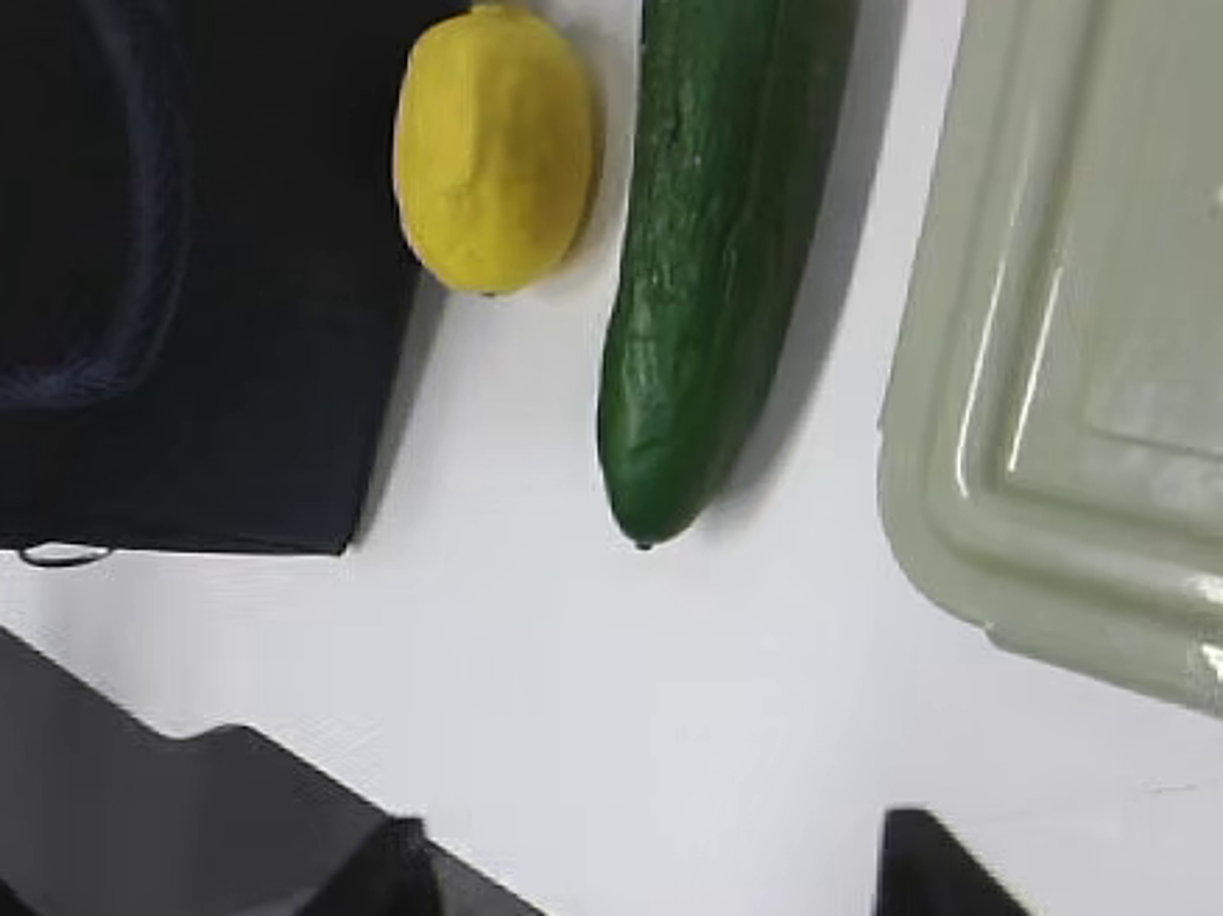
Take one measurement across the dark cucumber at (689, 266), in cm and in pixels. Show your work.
True size ≈ 4.0 cm
Edges: (623, 259), (801, 279)
Size in the image = √((801 − 623)² + (279 − 259)²) = 179 px
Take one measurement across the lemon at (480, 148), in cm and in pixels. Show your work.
True size ≈ 4.9 cm
Edges: (395, 148), (596, 148)
Size in the image = 596 − 395 = 201 px
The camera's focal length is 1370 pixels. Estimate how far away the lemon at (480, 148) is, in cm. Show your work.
Distance = focal length × true size / size in the image = 1370 × 4.9 / 201 = 33.4 cm
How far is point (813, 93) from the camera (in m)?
0.29
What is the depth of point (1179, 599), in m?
0.20
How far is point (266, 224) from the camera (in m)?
0.34
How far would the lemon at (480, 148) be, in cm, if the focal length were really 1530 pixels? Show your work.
Distance = focal length × true size / size in the image = 1530 × 4.9 / 201 = 37.3 cm
